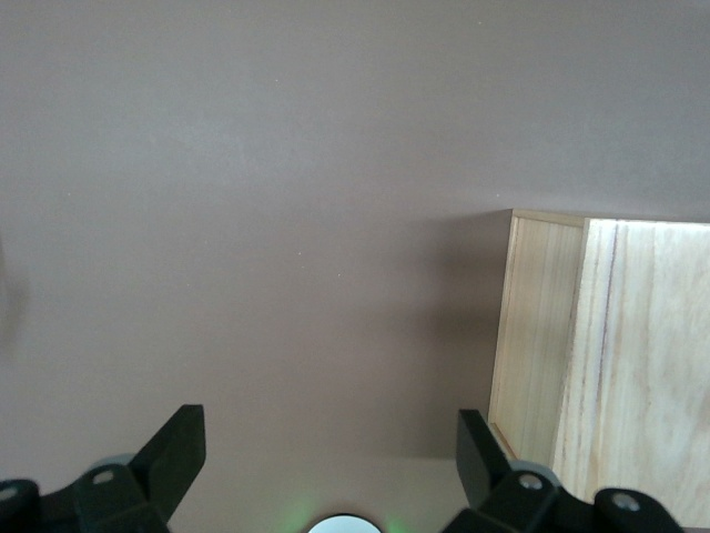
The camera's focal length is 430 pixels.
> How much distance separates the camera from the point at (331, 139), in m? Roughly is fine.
approx. 0.61m
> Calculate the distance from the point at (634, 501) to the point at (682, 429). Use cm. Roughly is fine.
approx. 49cm
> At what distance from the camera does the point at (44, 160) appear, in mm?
approx. 617mm
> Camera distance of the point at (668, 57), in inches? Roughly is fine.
approx. 24in
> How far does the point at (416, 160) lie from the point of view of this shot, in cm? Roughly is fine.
approx. 62cm
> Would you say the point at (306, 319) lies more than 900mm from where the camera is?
no
